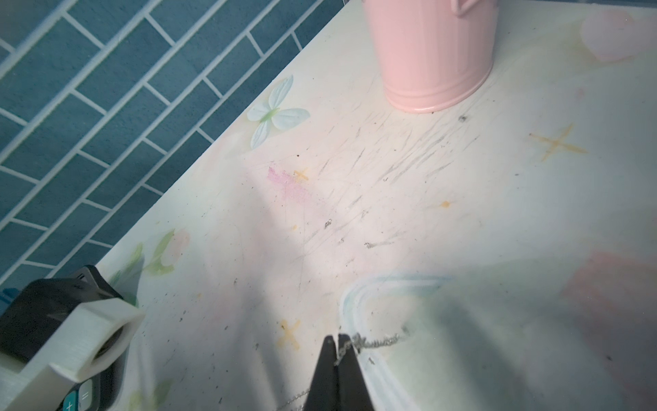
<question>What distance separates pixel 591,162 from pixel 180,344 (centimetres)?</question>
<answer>About 33.6 cm.</answer>
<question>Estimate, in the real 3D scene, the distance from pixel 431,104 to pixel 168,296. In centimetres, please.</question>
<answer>About 31.1 cm.</answer>
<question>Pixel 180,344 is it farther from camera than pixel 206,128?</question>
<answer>Nope.</answer>
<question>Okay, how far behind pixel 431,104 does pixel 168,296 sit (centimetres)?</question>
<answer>About 5.2 cm.</answer>
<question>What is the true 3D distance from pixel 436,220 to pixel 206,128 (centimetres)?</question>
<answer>About 38.3 cm.</answer>
